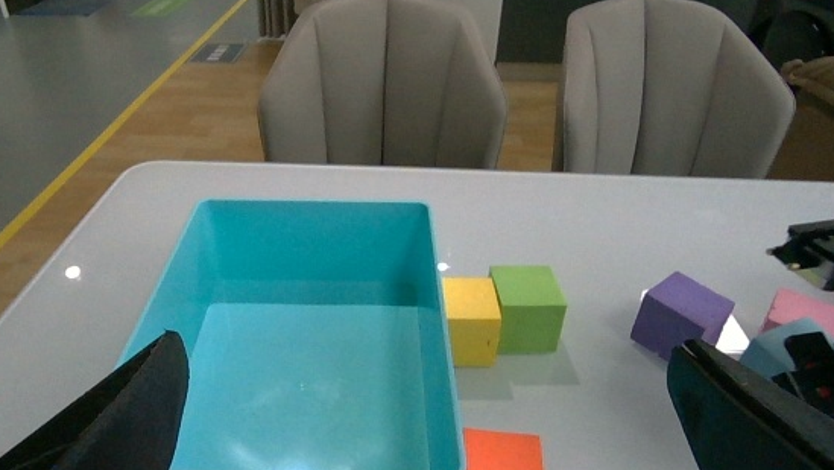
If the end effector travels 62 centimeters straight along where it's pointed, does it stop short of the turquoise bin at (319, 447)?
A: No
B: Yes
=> A: No
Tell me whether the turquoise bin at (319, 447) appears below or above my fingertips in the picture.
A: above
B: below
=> B: below
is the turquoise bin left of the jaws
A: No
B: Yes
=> B: Yes
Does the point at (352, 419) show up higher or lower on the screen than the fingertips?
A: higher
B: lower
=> B: lower
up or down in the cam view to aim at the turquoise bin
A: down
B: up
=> A: down
